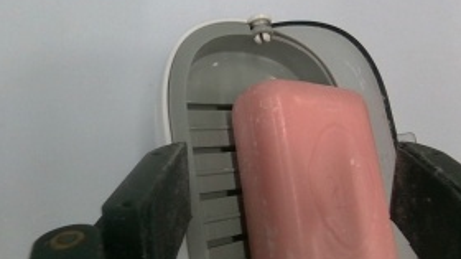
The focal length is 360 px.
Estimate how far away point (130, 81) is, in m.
0.18
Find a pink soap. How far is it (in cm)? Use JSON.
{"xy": [315, 198], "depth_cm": 12.1}
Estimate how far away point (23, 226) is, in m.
0.15
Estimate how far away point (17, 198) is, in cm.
15.6
